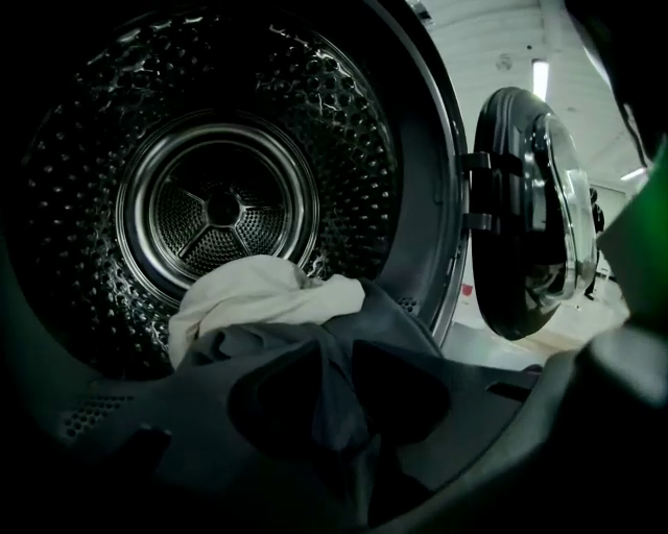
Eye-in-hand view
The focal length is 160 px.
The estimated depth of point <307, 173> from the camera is forty-six centimetres.
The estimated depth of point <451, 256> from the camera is sixteen centimetres.
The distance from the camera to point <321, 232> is fifty-one centimetres.
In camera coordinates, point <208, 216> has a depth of thirty-five centimetres.
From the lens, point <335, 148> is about thirty-five centimetres away.
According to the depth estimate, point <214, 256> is thirty-eight centimetres from the camera.
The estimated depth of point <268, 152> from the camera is forty centimetres.
